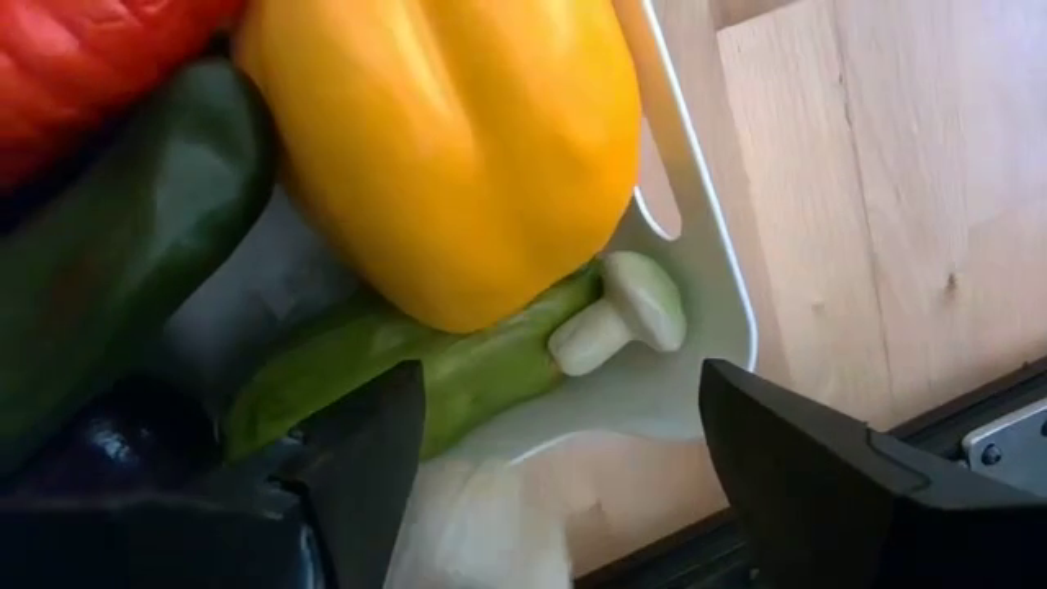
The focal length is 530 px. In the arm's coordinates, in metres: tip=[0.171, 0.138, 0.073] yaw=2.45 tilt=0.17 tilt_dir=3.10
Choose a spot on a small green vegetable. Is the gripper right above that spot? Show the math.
Small green vegetable: at (488, 367)
Spot straight below the gripper: (548, 339)
Offset right in the picture ≈ -0.016 m
Offset up in the picture ≈ -0.006 m
Picture right, in the arm's axes = (cos(yaw), sin(yaw)) = (cos(2.45), sin(2.45)) = (-0.770, 0.638)
Picture up, in the arm's axes = (-sin(yaw), cos(yaw)) = (-0.638, -0.770)
Move = offset right · picture right + offset up · picture up = -0.016 · (-0.770, 0.638) + (-0.006) · (-0.638, -0.770) = (0.016, -0.006) m
New position = tip + move = (0.171, 0.138) + (0.016, -0.006) = (0.187, 0.132) m
Length of the move = √(0.016² + (-0.006)²) = 0.017 m
Lined up (within 0.02 m)? 0.017 < 0.02, so yes
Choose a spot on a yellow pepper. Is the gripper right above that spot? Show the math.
Yellow pepper: at (455, 103)
Spot straight below the gripper: (548, 339)
Offset right in the picture ≈ -0.022 m
Offset up in the picture ≈ 0.055 m
Picture right, in the arm's axes = (cos(yaw), sin(yaw)) = (cos(2.45), sin(2.45)) = (-0.770, 0.638)
Picture up, in the arm's axes = (-sin(yaw), cos(yaw)) = (-0.638, -0.770)
Move = offset right · picture right + offset up · picture up = -0.022 · (-0.770, 0.638) + 0.055 · (-0.638, -0.770) = (-0.018, -0.056) m
New position = tip + move = (0.171, 0.138) + (-0.018, -0.056) = (0.153, 0.082) m
Length of the move = √((-0.018)² + (-0.056)²) = 0.059 m
Lined up (within 0.02 m)? 0.059 ≥ 0.02, so no
